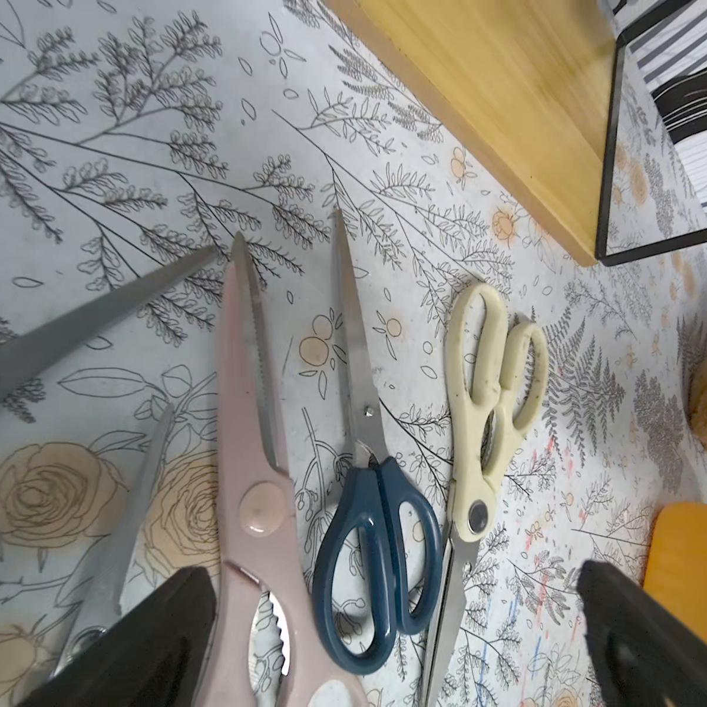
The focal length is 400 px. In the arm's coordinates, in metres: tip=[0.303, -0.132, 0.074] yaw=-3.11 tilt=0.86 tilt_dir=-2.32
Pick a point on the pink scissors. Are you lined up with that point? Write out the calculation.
Pink scissors: at (261, 565)
Going straight down, the gripper lands at: (285, 524)
Offset right in the image ~ -0.008 m
Offset up in the image ~ -0.012 m
Image right, in the arm's axes = (cos(yaw), sin(yaw)) = (cos(-3.11), sin(-3.11)) = (-1.000, -0.032)
Image up, in the arm's axes = (-sin(yaw), cos(yaw)) = (0.032, -1.000)
Move = offset right * image right + offset up * image up = -0.008 * (-1.000, -0.032) + (-0.012) * (0.032, -1.000) = (0.008, 0.012) m
New position = tip + move = (0.303, -0.132) + (0.008, 0.012) = (0.311, -0.120) m
Length of the move = sqrt(0.008**2 + 0.012**2) = 0.014 m
Lined up (within 0.02 m)? 0.014 < 0.02, so yes
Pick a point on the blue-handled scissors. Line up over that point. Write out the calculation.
Blue-handled scissors: at (375, 492)
Going straight down, the gripper lands at: (285, 524)
Offset right in the image ~ 0.035 m
Offset up in the image ~ 0.006 m
Image right, in the arm's axes = (cos(yaw), sin(yaw)) = (cos(-3.11), sin(-3.11)) = (-1.000, -0.032)
Image up, in the arm's axes = (-sin(yaw), cos(yaw)) = (0.032, -1.000)
Move = offset right * image right + offset up * image up = 0.035 * (-1.000, -0.032) + 0.006 * (0.032, -1.000) = (-0.035, -0.007) m
New position = tip + move = (0.303, -0.132) + (-0.035, -0.007) = (0.268, -0.139) m
Length of the move = sqrt((-0.035)**2 + (-0.007)**2) = 0.036 m
Lined up already (within 0.02 m)? 0.036 >= 0.02, so no
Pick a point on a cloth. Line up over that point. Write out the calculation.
Cloth: at (45, 141)
Going straight down, the gripper lands at: (285, 524)
Offset right in the image ~ -0.071 m
Offset up in the image ~ 0.108 m
Image right, in the arm's axes = (cos(yaw), sin(yaw)) = (cos(-3.11), sin(-3.11)) = (-1.000, -0.032)
Image up, in the arm's axes = (-sin(yaw), cos(yaw)) = (0.032, -1.000)
Move = offset right * image right + offset up * image up = -0.071 * (-1.000, -0.032) + 0.108 * (0.032, -1.000) = (0.074, -0.106) m
New position = tip + move = (0.303, -0.132) + (0.074, -0.106) = (0.377, -0.238) m
Length of the move = sqrt(0.074**2 + (-0.106)**2) = 0.129 m
Lined up already (within 0.02 m)? 0.129 >= 0.02, so no
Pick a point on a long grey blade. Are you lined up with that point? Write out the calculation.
Long grey blade: at (461, 553)
Going straight down, the gripper lands at: (285, 524)
Offset right in the image ~ 0.091 m
Offset up in the image ~ -0.030 m
Image right, in the arm's axes = (cos(yaw), sin(yaw)) = (cos(-3.11), sin(-3.11)) = (-1.000, -0.032)
Image up, in the arm's axes = (-sin(yaw), cos(yaw)) = (0.032, -1.000)
Move = offset right * image right + offset up * image up = 0.091 * (-1.000, -0.032) + (-0.030) * (0.032, -1.000) = (-0.092, 0.027) m
New position = tip + move = (0.303, -0.132) + (-0.092, 0.027) = (0.211, -0.105) m
Length of the move = sqrt((-0.092)**2 + 0.027**2) = 0.096 m
Lined up (within 0.02 m)? 0.096 >= 0.02, so no
